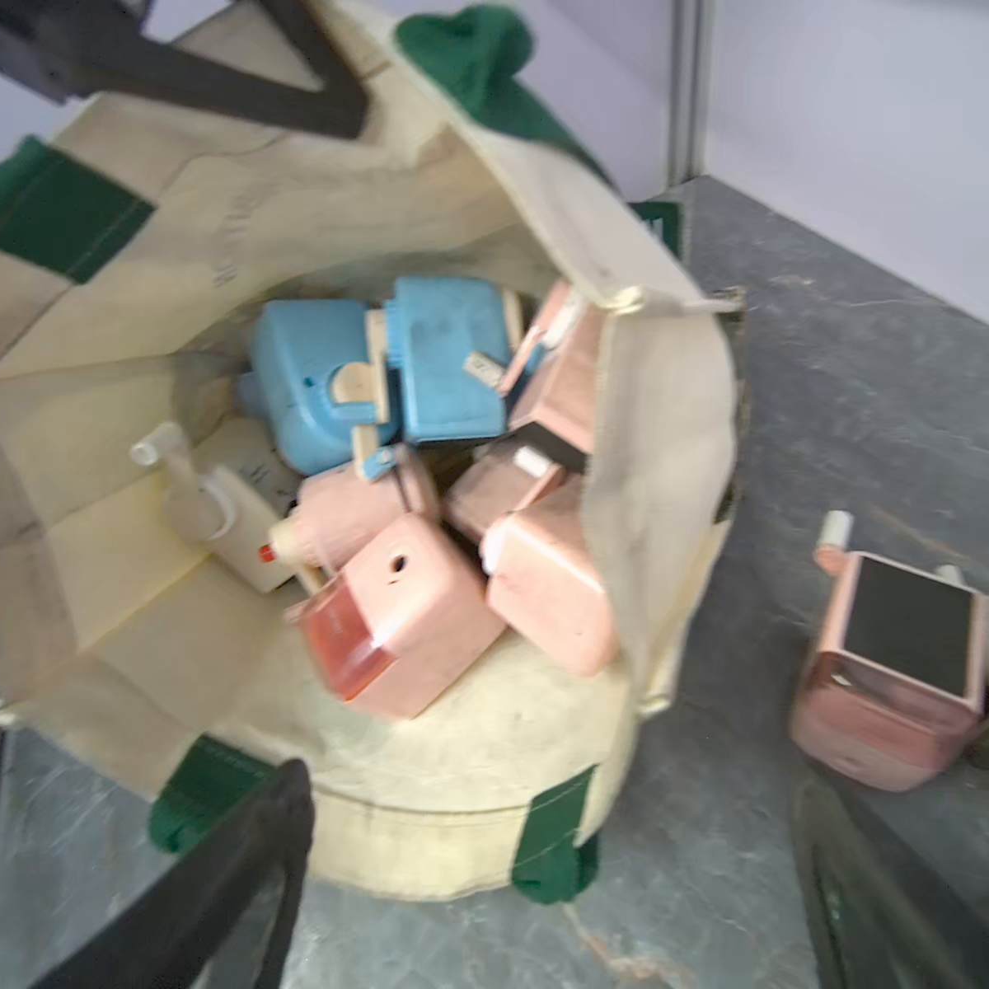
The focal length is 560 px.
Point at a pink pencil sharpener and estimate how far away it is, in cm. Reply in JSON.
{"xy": [889, 702], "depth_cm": 20.9}
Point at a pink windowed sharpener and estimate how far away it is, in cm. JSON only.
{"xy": [400, 623], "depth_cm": 24.6}
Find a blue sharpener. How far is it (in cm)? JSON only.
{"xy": [307, 331], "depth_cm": 28.6}
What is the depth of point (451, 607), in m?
0.25
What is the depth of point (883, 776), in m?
0.24
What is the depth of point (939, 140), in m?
0.42
